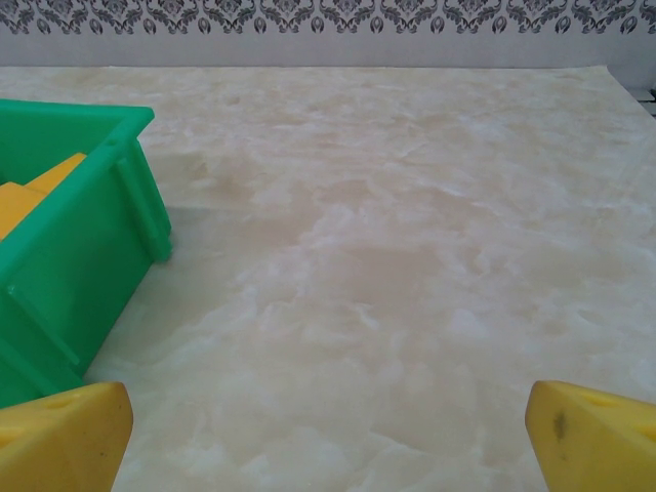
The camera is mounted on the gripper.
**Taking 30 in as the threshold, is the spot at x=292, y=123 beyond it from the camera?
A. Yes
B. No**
B

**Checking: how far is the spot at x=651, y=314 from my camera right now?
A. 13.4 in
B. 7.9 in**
B

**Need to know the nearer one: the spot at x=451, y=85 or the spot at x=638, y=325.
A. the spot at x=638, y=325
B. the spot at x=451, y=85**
A

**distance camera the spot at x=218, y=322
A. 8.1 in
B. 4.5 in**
A

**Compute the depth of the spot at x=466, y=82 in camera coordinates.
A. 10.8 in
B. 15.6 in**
B

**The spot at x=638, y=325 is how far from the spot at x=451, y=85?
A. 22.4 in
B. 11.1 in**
B

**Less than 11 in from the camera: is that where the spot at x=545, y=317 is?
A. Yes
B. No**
A

